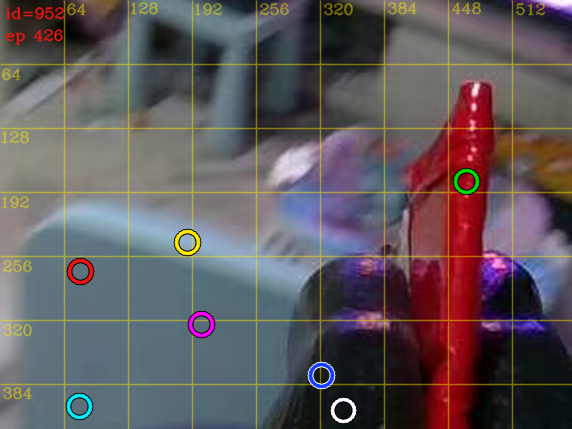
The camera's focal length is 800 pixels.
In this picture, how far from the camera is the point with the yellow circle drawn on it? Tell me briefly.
Its depth is about 40.7 cm.

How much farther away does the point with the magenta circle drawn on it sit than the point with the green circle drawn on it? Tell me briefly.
34.0 cm farther.

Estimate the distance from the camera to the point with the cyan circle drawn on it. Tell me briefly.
46.2 cm, roughly.

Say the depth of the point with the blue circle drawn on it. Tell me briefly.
6.7 cm.

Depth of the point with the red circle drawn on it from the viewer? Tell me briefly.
It's roughly 42.7 cm from the lens.

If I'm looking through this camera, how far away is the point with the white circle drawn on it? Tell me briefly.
6.3 cm.

